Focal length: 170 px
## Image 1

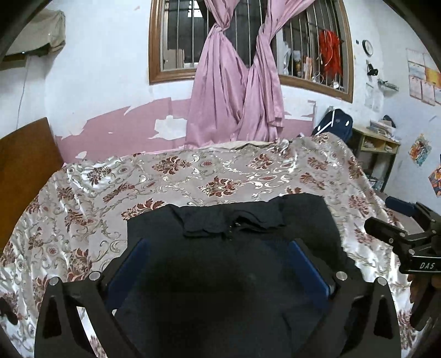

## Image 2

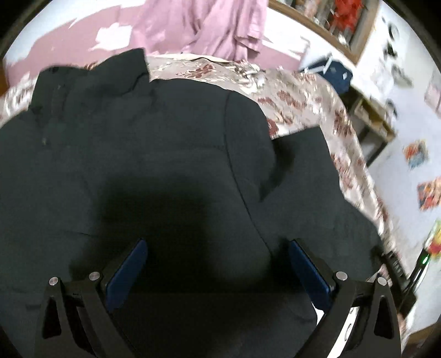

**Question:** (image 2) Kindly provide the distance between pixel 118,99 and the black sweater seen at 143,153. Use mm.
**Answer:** 121 mm

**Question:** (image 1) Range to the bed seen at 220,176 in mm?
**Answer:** 727 mm

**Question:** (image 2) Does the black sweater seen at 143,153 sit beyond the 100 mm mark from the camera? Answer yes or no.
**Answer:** yes

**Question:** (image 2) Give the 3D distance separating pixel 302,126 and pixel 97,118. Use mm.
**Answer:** 596 mm

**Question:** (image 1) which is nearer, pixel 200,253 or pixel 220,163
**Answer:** pixel 200,253

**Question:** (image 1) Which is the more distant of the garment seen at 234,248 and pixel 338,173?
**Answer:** pixel 338,173

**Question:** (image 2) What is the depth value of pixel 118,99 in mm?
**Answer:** 169 mm

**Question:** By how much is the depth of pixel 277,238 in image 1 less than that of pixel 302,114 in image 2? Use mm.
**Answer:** 224 mm

